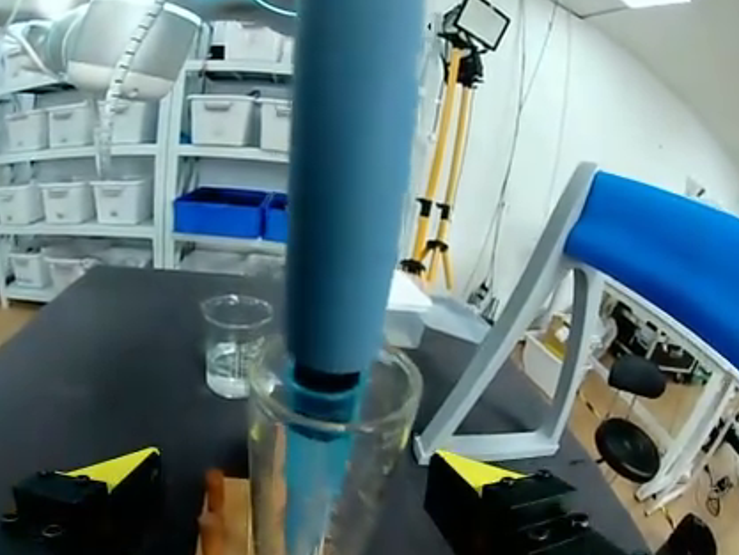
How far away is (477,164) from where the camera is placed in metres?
2.341

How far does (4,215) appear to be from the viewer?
1315 mm

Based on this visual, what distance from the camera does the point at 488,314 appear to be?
2713mm

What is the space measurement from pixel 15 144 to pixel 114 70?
212.4 centimetres

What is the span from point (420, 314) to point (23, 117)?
2.220m

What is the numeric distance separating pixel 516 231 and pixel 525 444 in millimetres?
2477

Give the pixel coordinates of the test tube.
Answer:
[335, 522]

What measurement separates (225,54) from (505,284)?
2.347m

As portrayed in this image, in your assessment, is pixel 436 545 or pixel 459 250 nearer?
pixel 436 545

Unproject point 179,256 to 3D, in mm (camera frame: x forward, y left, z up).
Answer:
(1819, 1003, 135)

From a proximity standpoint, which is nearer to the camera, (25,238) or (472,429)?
(472,429)

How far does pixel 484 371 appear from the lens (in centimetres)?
27.3

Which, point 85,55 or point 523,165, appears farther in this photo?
point 523,165

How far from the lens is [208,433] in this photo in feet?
0.895

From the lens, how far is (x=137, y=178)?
6.018ft

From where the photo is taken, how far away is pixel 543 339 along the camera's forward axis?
6.791ft

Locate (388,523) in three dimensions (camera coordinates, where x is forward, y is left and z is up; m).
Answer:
(0.230, -0.022, -0.176)

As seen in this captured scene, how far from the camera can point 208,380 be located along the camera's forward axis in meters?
0.332
